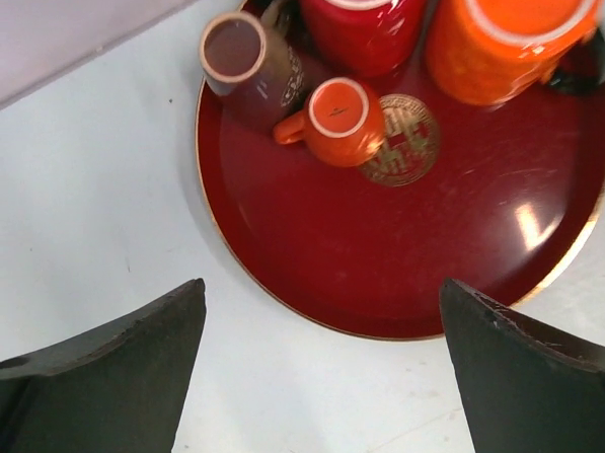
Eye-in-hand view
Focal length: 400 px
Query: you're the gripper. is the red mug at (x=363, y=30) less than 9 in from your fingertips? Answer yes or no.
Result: Yes.
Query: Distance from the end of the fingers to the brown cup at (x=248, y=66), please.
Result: 5.9 in.
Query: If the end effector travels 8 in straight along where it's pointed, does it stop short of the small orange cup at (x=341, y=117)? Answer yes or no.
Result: No.
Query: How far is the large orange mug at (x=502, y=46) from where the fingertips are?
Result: 6.7 in.
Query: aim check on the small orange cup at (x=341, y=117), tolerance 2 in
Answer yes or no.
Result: Yes.
